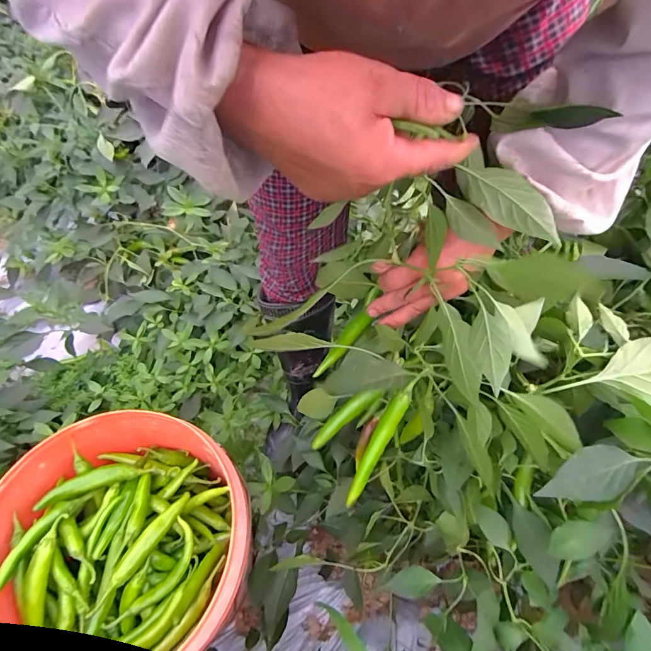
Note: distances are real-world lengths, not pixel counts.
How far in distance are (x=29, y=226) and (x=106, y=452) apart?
3.608 feet

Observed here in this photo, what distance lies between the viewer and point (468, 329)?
346 millimetres

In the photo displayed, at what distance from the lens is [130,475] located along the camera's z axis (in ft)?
1.803

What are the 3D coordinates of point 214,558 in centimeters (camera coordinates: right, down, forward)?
(-14.4, 30.3, 52.2)

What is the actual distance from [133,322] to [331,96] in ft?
3.278

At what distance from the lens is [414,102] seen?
0.230 metres

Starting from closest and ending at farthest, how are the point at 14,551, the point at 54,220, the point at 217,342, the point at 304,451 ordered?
the point at 14,551 → the point at 304,451 → the point at 217,342 → the point at 54,220

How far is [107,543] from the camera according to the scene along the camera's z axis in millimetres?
501

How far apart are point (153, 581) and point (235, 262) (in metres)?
0.641

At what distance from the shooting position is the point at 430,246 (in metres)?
0.360

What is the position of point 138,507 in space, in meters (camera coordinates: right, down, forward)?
(-0.245, 0.237, 0.526)

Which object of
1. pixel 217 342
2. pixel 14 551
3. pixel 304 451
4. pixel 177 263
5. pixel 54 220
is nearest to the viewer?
pixel 14 551

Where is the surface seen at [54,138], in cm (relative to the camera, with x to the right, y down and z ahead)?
(-91.6, -63.1, 135.8)

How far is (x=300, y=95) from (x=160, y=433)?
52.7cm

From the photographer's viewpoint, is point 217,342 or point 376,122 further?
point 217,342

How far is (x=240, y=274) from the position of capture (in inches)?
36.42

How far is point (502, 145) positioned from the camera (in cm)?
33.4

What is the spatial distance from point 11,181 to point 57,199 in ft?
1.202

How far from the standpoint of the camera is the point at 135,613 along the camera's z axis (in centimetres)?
48.2

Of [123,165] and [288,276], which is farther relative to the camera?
[123,165]

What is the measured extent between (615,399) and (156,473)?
0.565m

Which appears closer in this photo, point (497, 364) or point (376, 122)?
point (376, 122)

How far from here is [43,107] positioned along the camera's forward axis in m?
1.465
